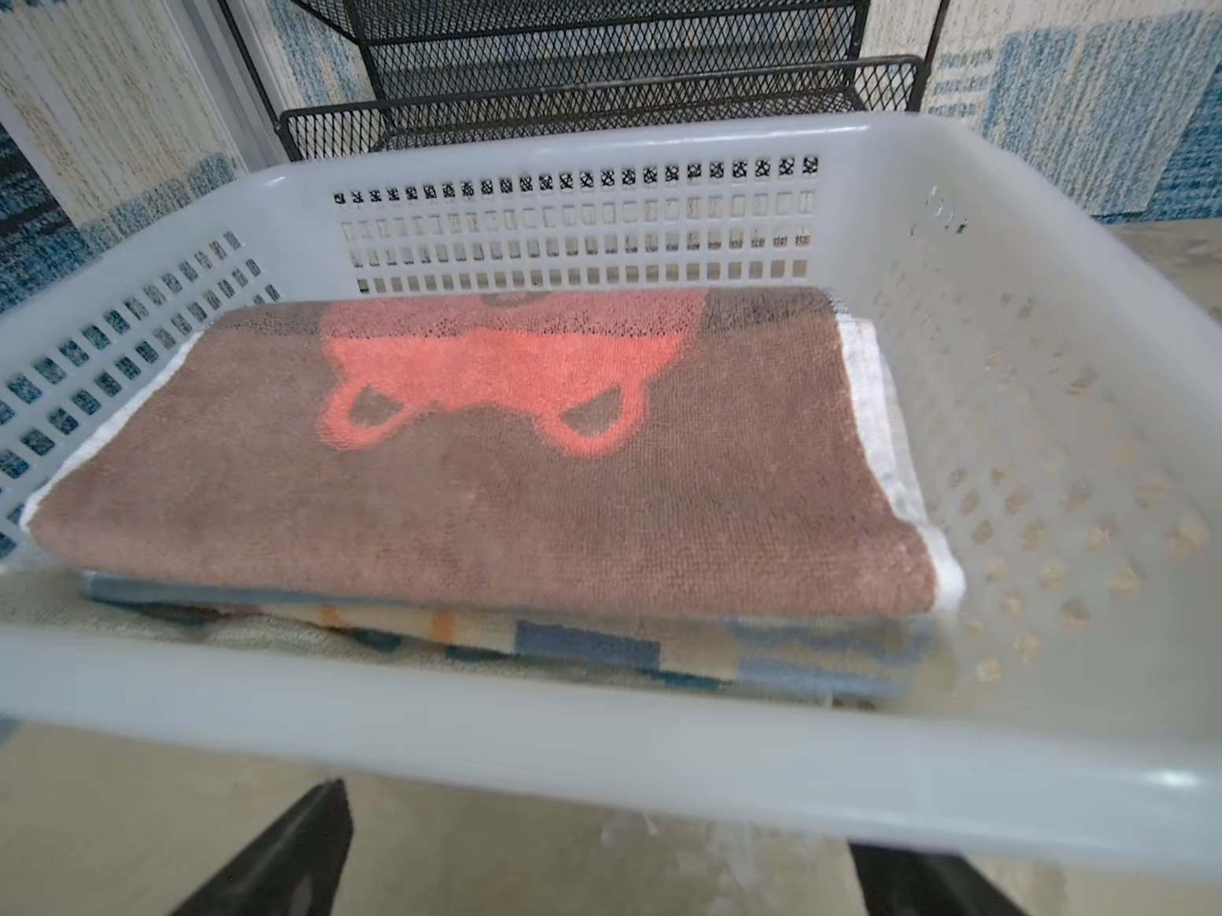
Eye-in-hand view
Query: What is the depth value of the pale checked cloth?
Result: 136 millimetres
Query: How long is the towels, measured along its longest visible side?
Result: 267 millimetres
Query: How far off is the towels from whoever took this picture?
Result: 162 millimetres
